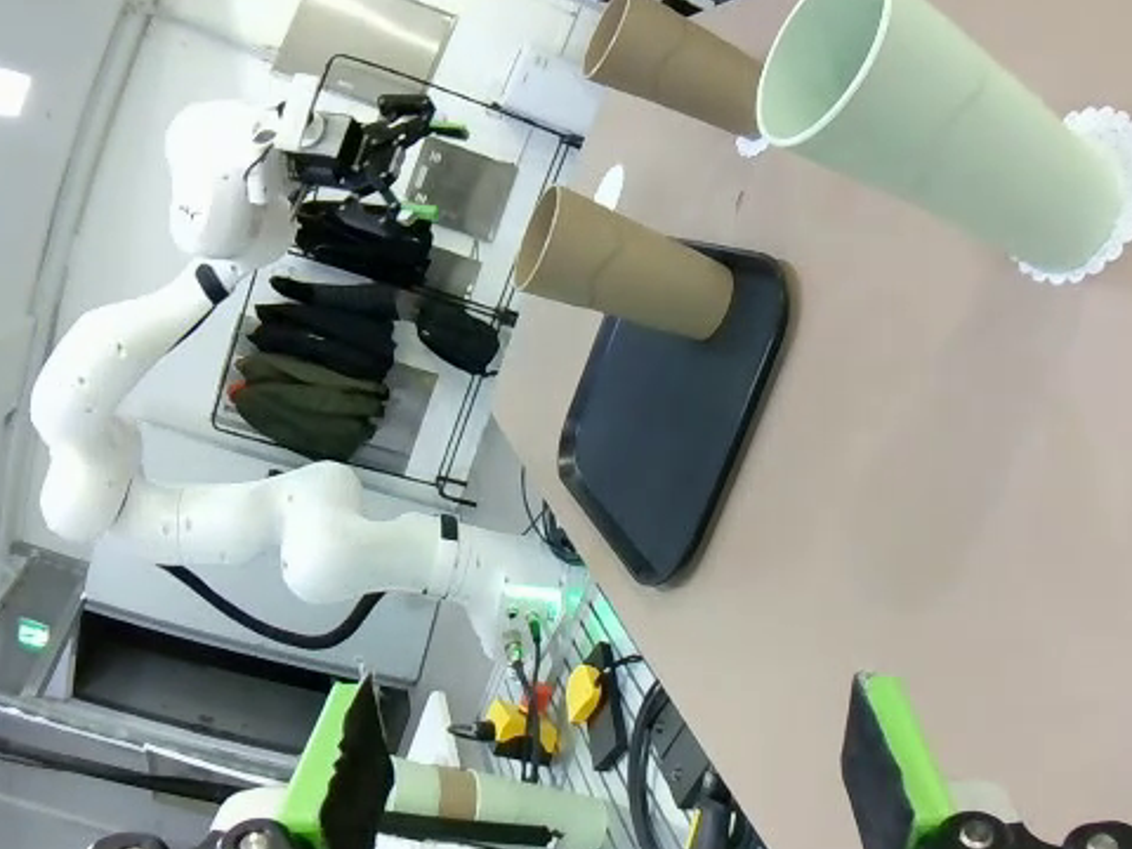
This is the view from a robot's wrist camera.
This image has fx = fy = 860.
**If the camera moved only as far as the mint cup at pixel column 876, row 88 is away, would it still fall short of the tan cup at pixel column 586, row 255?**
yes

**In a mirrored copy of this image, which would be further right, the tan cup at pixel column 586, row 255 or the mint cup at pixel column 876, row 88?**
the tan cup

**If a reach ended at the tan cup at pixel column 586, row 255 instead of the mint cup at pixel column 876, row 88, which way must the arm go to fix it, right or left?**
right

